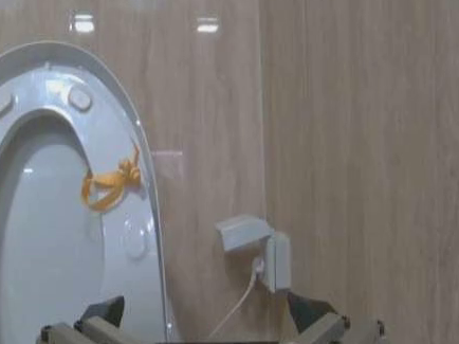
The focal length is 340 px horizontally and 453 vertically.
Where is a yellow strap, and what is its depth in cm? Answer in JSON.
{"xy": [126, 177], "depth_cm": 52.4}
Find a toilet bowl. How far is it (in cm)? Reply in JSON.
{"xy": [4, 253], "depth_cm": 54.2}
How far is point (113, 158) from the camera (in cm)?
54.5
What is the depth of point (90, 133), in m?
0.556
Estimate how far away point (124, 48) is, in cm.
83.9
